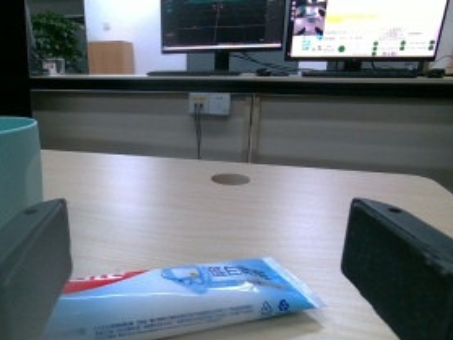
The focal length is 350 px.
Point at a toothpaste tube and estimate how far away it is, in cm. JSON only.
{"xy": [135, 306], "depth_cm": 17.6}
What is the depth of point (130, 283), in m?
0.186
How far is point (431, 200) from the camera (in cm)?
37.4
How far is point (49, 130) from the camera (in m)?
1.691
